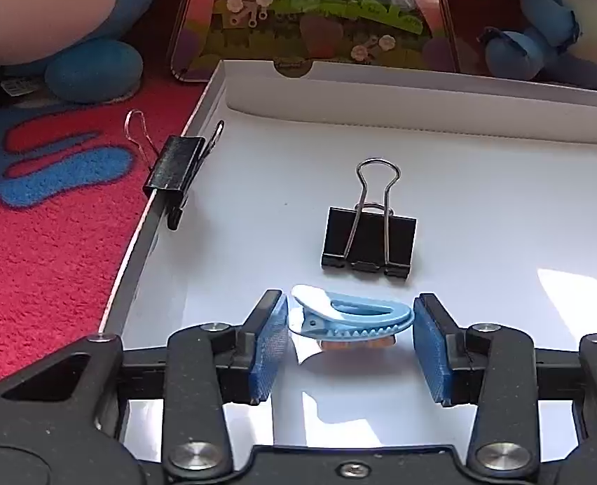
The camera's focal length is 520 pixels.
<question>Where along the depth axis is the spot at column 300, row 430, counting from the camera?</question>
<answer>~15.0 centimetres.</answer>
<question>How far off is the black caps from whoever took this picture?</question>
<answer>I can't tell, because I don't see any black caps.</answer>
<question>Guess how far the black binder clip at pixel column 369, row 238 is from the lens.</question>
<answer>~19.1 centimetres.</answer>
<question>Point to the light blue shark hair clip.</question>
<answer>column 354, row 322</answer>
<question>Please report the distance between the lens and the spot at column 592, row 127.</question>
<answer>~25.5 centimetres.</answer>
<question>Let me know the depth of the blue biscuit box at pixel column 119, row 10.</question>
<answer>The camera can't see the blue biscuit box from here.</answer>
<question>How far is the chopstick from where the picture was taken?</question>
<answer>I can't spot any chopstick.</answer>
